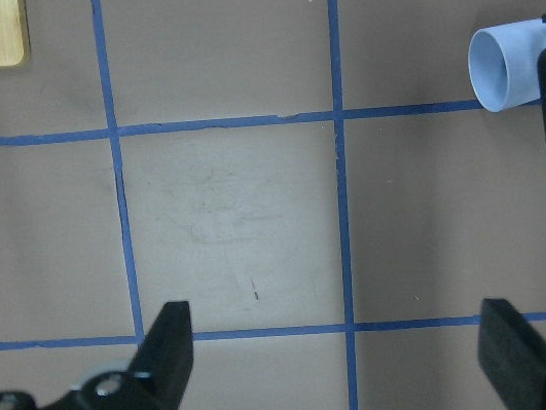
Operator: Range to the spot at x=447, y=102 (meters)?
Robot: 0.489 meters
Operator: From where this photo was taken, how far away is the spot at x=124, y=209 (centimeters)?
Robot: 53.9 centimeters
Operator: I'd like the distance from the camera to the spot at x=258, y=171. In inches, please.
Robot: 20.4 inches
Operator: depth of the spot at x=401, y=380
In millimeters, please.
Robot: 554 millimeters
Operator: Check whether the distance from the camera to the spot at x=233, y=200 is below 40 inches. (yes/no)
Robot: yes
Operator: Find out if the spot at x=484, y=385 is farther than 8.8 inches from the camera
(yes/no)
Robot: yes
